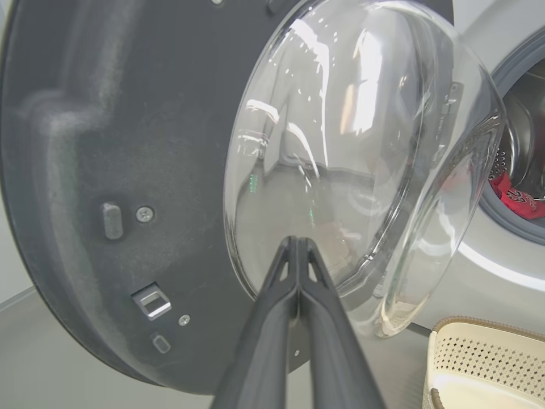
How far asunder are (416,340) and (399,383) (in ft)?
0.362

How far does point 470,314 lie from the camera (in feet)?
1.657

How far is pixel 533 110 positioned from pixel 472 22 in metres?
0.164

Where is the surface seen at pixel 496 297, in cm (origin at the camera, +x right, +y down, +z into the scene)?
(42.1, 17.5, 46.4)

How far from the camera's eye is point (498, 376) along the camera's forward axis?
46.4 cm

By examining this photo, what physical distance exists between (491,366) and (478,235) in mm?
268

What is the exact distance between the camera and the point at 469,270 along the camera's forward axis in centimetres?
47.5

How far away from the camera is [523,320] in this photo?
0.447 meters

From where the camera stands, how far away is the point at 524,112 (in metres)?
0.383

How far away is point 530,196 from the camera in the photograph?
0.412 meters

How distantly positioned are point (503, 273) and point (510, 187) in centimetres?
15.6

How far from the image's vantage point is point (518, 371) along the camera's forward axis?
44.7 centimetres

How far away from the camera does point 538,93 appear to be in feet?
1.186

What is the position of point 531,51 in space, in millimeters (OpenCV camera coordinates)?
(351, -211, 335)

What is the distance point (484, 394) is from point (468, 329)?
12.6 centimetres

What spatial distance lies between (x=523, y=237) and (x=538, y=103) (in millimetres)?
215

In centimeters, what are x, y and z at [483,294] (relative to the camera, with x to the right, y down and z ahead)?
(40.4, 17.2, 47.6)

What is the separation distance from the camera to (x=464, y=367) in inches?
19.24
